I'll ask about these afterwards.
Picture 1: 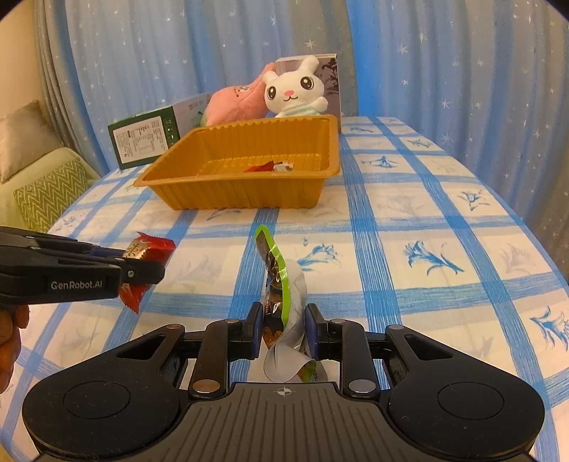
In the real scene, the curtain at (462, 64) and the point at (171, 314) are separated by 86.3 centimeters, point to point.
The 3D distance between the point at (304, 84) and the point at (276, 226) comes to 31.6 centimeters.
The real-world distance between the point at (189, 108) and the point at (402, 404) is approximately 68.3 centimeters.
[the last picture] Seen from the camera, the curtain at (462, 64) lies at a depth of 48.0 centimeters.
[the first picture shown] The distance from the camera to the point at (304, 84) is 43.9 centimeters.
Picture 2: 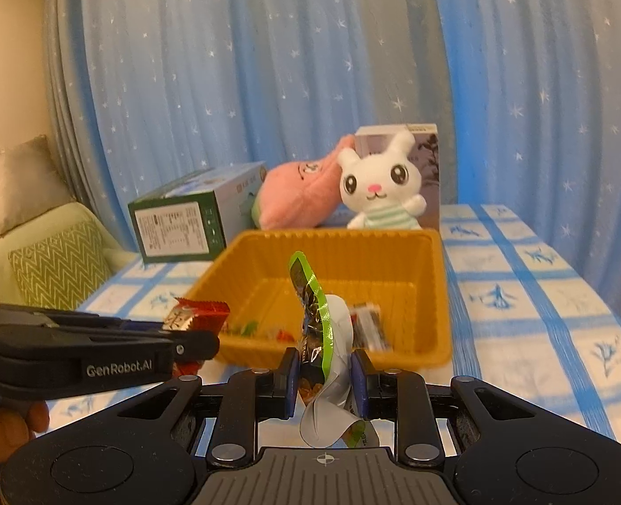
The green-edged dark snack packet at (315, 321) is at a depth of 14.4 centimeters.
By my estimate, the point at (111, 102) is 103.9 centimeters from the camera.
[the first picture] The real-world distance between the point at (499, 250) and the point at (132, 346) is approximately 33.3 centimeters.
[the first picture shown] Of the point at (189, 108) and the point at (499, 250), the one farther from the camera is the point at (189, 108).
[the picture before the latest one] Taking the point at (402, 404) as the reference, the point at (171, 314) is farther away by 17.7 centimeters.
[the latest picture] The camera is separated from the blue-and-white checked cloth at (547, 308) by 32.3 centimeters.
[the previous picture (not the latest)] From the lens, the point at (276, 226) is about 31.1 centimeters away.
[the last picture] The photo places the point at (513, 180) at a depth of 63.1 centimeters.
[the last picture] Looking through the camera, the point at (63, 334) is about 9.9 centimeters away.
